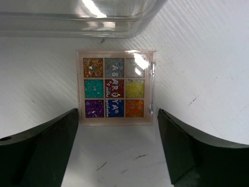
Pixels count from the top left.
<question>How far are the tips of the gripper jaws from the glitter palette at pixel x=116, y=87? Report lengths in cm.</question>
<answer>2.6</answer>
